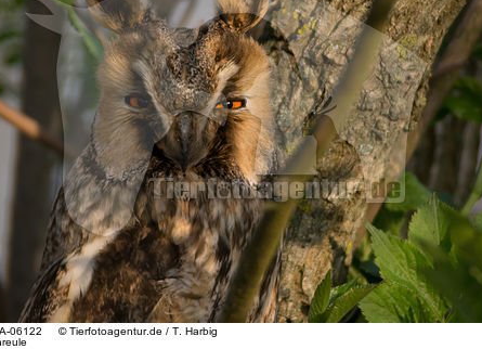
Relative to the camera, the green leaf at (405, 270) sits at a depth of 0.405m.
